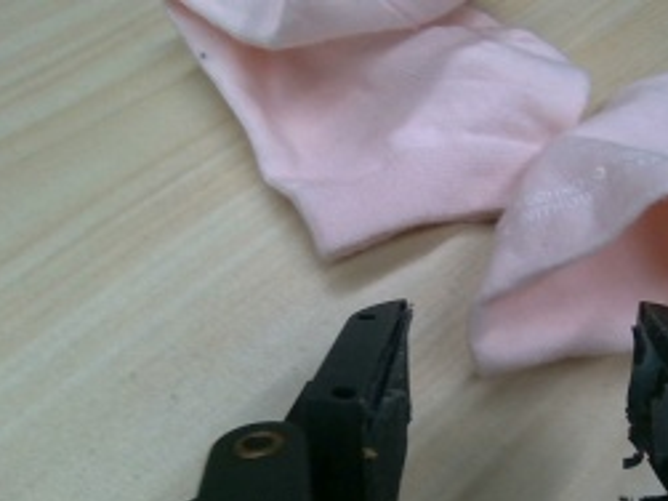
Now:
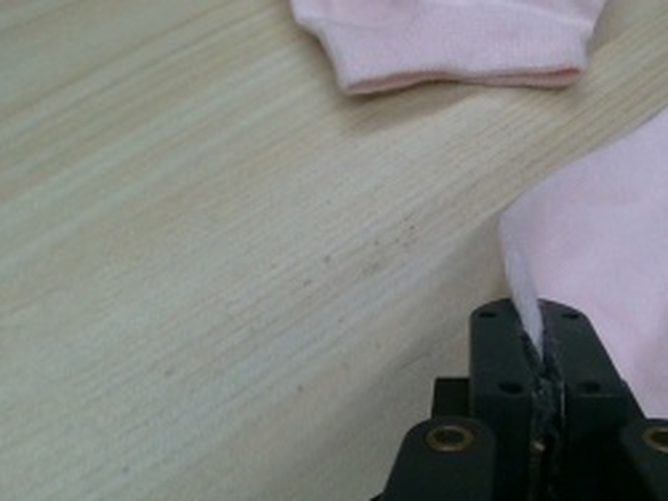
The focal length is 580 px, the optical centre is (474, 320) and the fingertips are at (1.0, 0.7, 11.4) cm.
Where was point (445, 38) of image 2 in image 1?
[422, 186]
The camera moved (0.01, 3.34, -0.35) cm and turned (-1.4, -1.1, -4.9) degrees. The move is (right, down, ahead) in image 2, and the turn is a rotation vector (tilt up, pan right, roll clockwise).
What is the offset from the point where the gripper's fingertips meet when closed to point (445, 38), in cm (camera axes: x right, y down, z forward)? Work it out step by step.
In image 1: (422, 186)
Lens distortion: small
With the camera's turn undone = (422, 186) rotated by (1.4, 1.1, 4.9) degrees = (445, 168)
Parallax in y = 168 - 38 = 130 px
Pixels from centre = 168 - 320 = -152 px
Depth = (focal length · move down - pixels from centre · move ahead) / parallax = (580 · 3.34 - (-152) · (-0.35)) / 130 = (1937.2 - 53.2) / 130 = 1884 / 130 = 14.5 cm
Right of the camera = (x - centre x) · depth / focal length = (445 - 474) · 14.5 / 580 = -0.7 cm
Down from the camera = (y - centre y) · depth / focal length = (38 - 320) · 14.5 / 580 = -7.0 cm
From the fingertips = (right, down, depth) - fingertips = (-0.7, -7.0, 14.5) - (1.0, 0.7, 11.4) = (-1.7, -7.7, 3.1) cm
Would closing now pinch that exact spot? no
